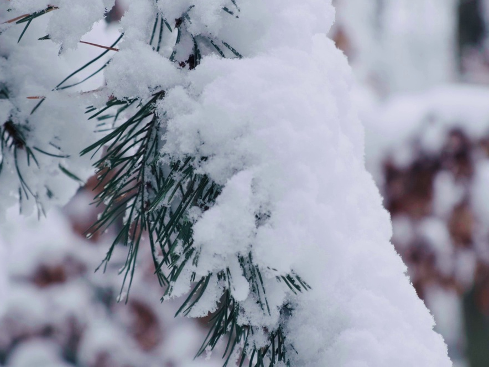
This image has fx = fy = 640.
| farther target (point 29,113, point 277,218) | point 29,113 |
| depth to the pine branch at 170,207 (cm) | 38.3 |
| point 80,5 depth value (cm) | 36.9 |
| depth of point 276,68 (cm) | 35.4 |
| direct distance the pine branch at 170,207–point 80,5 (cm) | 12.8 |
